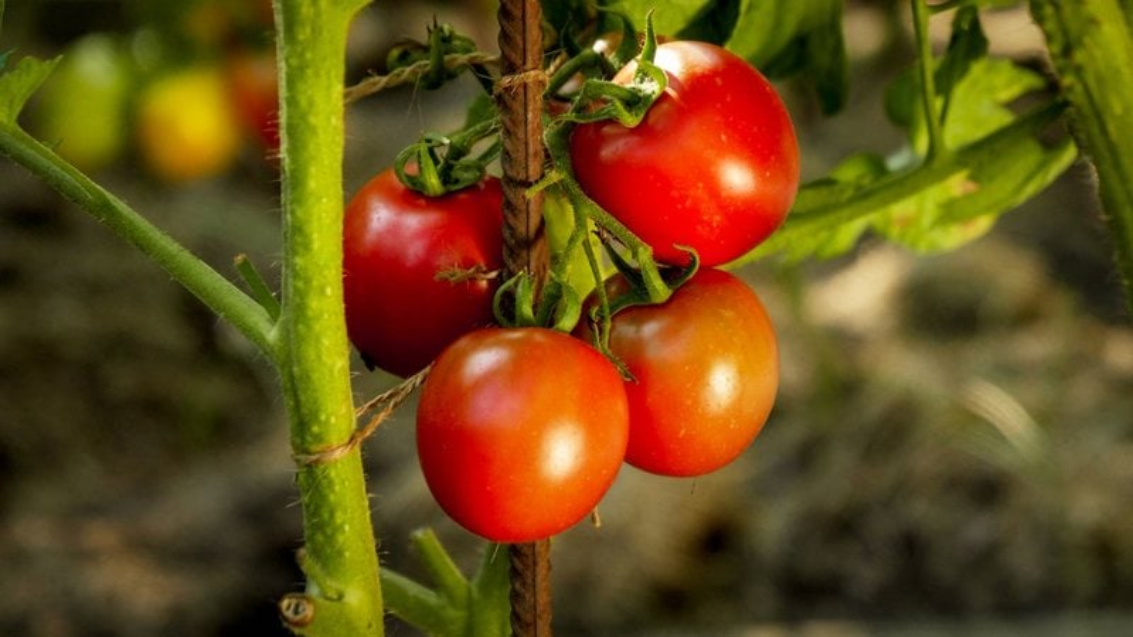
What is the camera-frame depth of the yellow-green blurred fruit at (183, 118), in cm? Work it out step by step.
Edges: (189, 69), (189, 181)
Physical size across the view ~ 9.4 cm
Size in pixels = 181 - 69 = 112 px
Focal length ~ 2960 px
Distance from the camera = focal length * physical size / size in pixels = 2960 * 9.4 / 112 = 248.4 cm
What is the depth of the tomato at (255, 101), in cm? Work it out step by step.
Edges: (263, 52), (267, 150)
Physical size across the view ~ 8.2 cm
Size in pixels = sqrt((267 - 263)**2 + (150 - 52)**2) = 98 px
Distance from the camera = focal length * physical size / size in pixels = 2960 * 8.2 / 98 = 247.7 cm
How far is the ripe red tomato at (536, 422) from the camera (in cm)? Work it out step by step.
Edges: (520, 328), (520, 544)
Physical size across the view ~ 6.0 cm
Size in pixels = 544 - 328 = 216 px
Distance from the camera = focal length * physical size / size in pixels = 2960 * 6.0 / 216 = 82.2 cm
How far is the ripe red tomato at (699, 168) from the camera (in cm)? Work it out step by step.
Edges: (654, 59), (793, 202)
Physical size across the view ~ 5.6 cm
Size in pixels = sqrt((793 - 654)**2 + (202 - 59)**2) = 199 px
Distance from the camera = focal length * physical size / size in pixels = 2960 * 5.6 / 199 = 83.3 cm
